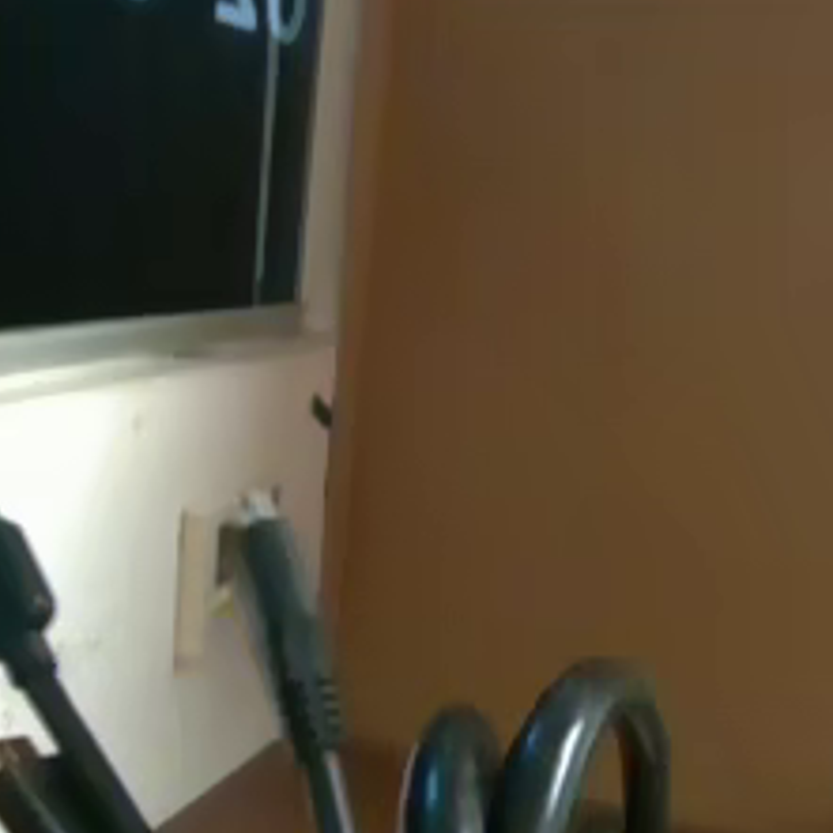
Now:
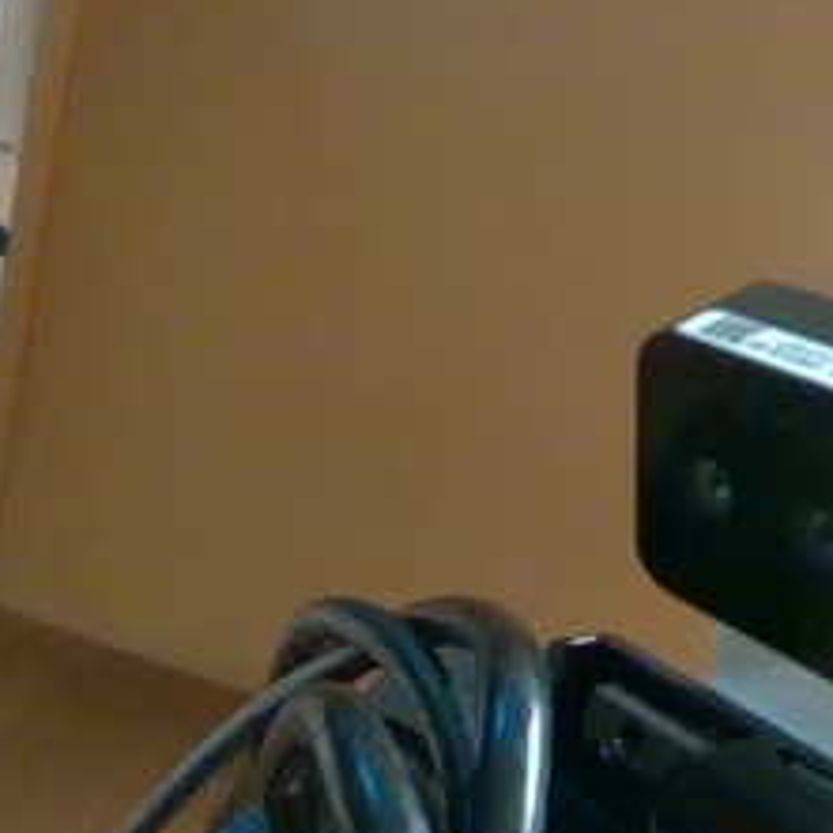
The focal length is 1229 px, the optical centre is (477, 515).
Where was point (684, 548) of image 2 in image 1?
moved
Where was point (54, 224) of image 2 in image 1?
[367, 395]
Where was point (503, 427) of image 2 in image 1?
[781, 529]
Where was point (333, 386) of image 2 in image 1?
[620, 509]
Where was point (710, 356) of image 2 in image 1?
moved
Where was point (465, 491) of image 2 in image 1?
[752, 592]
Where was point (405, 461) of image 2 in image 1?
[693, 570]
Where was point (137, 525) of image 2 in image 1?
[457, 652]
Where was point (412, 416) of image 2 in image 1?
[695, 528]
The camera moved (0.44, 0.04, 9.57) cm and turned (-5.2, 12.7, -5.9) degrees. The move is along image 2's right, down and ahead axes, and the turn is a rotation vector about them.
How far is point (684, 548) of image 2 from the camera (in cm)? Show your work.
Same point in image 1: it moved, so can't triangulate
Estimated depth ≈ 17.3 cm
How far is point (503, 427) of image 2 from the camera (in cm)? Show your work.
Same point in image 1: (781, 529)
Lens distortion: small
With the camera's turn undone = (781, 529) rotated by (5.2, -12.7, 5.9) degrees = (506, 435)
Shift in y = 435 - 427 = 8 px, too small to triangulate
Estimated depth ≈ 93.1 cm
